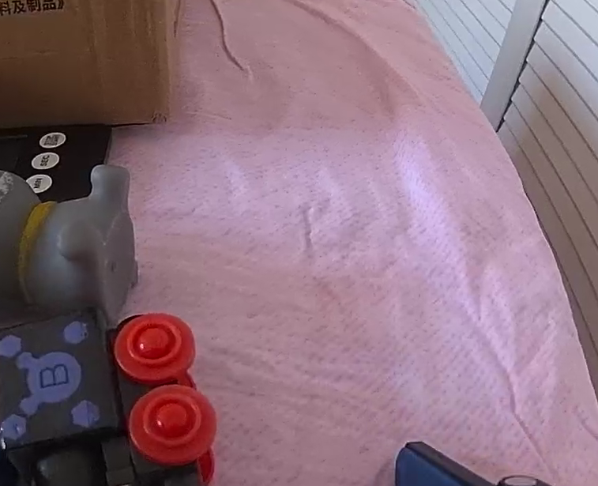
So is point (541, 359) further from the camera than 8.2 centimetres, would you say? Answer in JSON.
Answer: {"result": true}
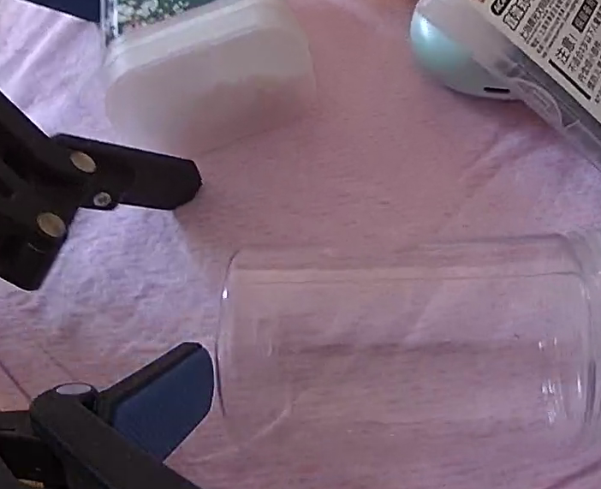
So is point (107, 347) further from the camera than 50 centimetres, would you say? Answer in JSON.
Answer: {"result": false}
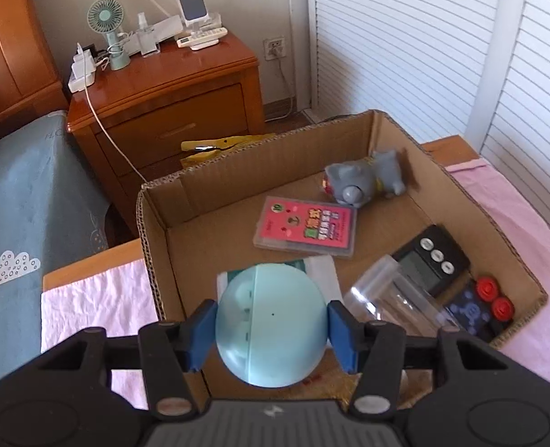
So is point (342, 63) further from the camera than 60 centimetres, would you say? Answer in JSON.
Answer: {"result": true}
